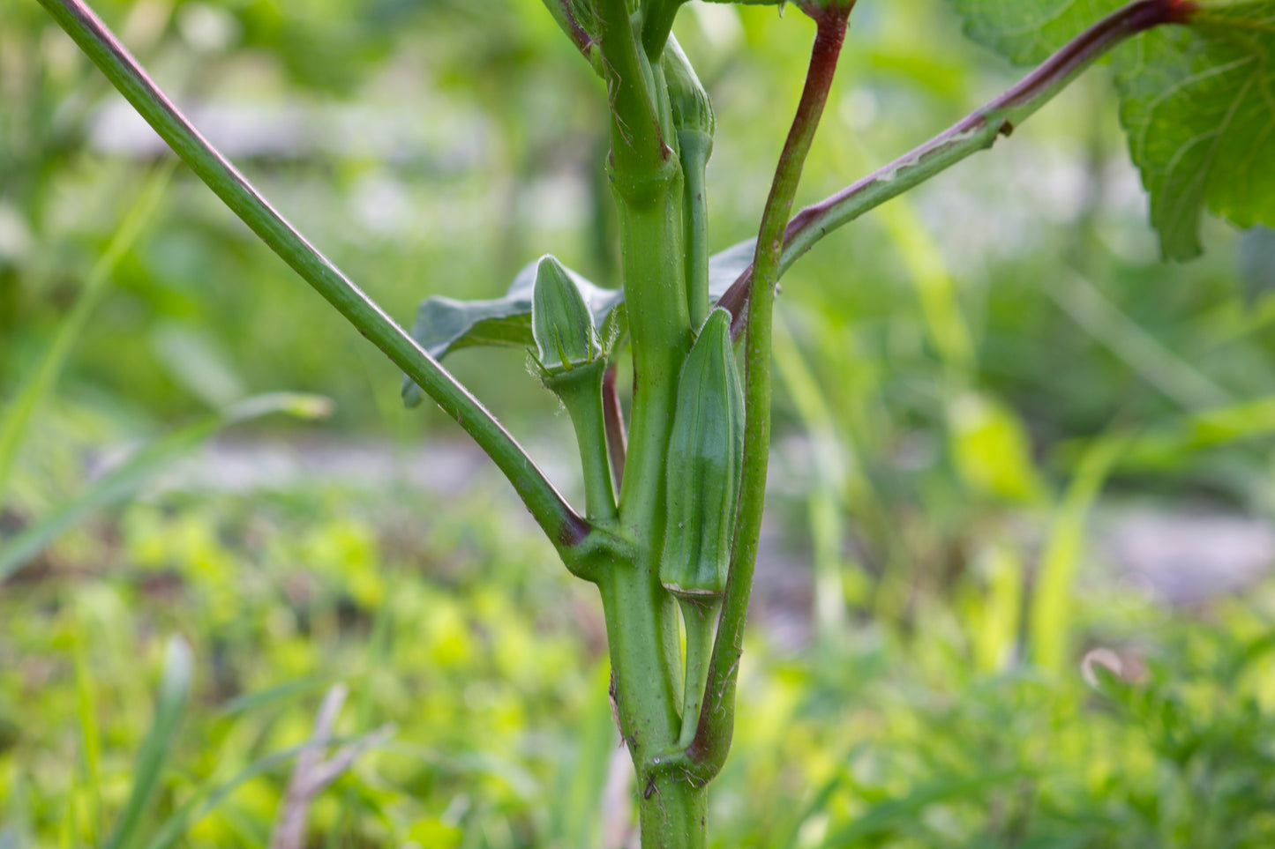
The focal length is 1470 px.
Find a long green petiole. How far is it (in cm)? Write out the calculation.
Pixel: (756, 405)
Edges: (705, 780), (827, 16)
Span in the image = sqrt((827 - 705)**2 + (780 - 16)**2) = 774 px
Real span ~ 16.8 cm
Depth = focal length * real span / span in the image = 1470 * 16.8 / 774 = 31.9 cm
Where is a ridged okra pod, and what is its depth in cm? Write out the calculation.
Pixel: (701, 497)
Edges: (686, 742), (716, 310)
Span in the image = sqrt((716 - 686)**2 + (742 - 310)**2) = 433 px
Real span ~ 9.5 cm
Depth = focal length * real span / span in the image = 1470 * 9.5 / 433 = 32.3 cm
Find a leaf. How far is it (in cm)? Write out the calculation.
Pixel: (515, 312)
Edges: (416, 340), (750, 262)
Span in the image = sqrt((750 - 416)**2 + (340 - 262)**2) = 343 px
Real span ~ 9.3 cm
Depth = focal length * real span / span in the image = 1470 * 9.3 / 343 = 39.9 cm
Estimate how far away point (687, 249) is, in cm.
33.7
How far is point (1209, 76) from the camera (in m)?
0.402
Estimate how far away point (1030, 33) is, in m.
0.427
